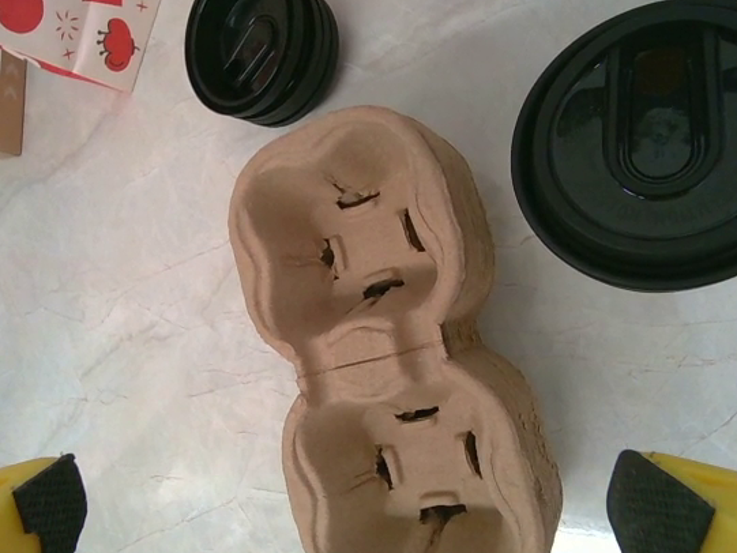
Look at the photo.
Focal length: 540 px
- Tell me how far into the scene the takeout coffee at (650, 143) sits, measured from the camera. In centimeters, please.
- 16.2cm
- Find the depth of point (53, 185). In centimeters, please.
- 47.0cm
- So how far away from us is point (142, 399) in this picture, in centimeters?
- 41.2cm
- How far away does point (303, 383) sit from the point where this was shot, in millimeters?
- 237mm
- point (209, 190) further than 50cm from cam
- no
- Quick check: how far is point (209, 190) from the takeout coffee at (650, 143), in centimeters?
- 30.5cm
